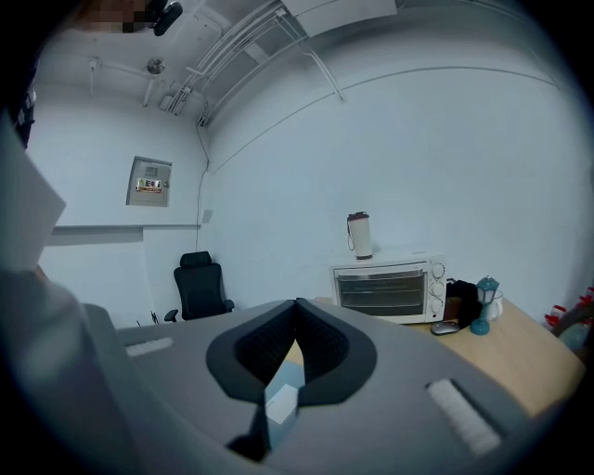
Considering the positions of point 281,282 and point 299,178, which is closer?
point 299,178

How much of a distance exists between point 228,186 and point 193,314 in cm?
142.6

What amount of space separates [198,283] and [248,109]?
202.2cm

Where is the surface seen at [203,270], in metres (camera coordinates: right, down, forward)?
(-1.056, 0.416, 1.391)

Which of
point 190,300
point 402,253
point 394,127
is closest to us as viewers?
point 402,253

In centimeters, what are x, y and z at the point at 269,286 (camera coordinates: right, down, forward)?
(-23.0, 44.2, 112.5)

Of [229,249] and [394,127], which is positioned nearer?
[394,127]

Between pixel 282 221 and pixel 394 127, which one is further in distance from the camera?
pixel 282 221

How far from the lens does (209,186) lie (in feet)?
5.341

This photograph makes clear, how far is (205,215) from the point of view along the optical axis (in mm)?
1567

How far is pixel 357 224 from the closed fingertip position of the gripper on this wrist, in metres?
0.514

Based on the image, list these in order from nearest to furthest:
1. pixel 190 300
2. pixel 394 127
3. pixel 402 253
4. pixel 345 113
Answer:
pixel 402 253
pixel 394 127
pixel 345 113
pixel 190 300

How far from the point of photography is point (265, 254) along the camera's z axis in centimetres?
112.7

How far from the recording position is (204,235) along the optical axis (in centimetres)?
159.8

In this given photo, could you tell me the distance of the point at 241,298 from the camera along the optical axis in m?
1.344

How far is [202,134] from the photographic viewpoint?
1612 mm

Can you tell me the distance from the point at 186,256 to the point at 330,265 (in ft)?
5.281

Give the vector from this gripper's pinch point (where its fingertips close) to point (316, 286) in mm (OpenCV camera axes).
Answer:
(140, 299, 795)

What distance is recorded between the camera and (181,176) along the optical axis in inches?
54.55

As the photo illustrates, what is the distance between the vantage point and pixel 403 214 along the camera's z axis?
0.629 meters

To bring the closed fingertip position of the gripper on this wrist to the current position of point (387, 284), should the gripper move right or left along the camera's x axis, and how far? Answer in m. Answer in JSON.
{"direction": "right", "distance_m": 0.335}

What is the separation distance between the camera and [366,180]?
2.358 ft

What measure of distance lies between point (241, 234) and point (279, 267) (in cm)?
51.9

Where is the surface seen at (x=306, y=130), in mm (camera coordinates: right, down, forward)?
(71, -758, 891)

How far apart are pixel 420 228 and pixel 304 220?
0.682 metres

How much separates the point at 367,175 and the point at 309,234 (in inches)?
19.69

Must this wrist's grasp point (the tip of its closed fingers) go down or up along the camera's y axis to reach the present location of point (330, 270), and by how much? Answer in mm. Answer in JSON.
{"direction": "down", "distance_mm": 96}
